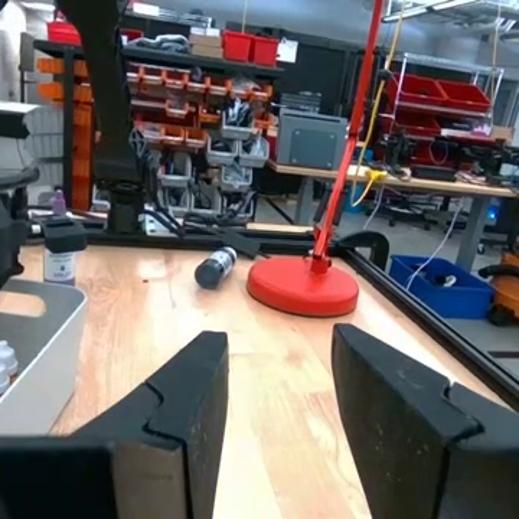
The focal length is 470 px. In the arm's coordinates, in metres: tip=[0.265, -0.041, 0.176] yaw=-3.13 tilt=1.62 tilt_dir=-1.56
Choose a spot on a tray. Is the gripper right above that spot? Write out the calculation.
Tray: pixel (51, 364)
Going straight down, the gripper lands: below the picture
Gap right in the picture ≈ -0.116 m
Gap up in the picture ≈ 0.166 m
Picture right, in the arm's axes = (cos(yaw), sin(yaw)) = (cos(-3.13), sin(-3.13)) = (-1.000, -0.012)
Picture up, in the arm's axes = (-sin(yaw), cos(yaw)) = (0.012, -1.000)
Move = gap right * picture right + gap up * picture up = -0.116 * (-1.000, -0.012) + 0.166 * (0.012, -1.000) = (0.118, -0.165) m
New position = tip + move = (0.265, -0.041) + (0.118, -0.165) = (0.383, -0.206) m
Distance to move = sqrt(0.118^2 + (-0.165)^2) = 0.203 m
Lined up (within 0.02 m)? 0.203 >= 0.02, so no
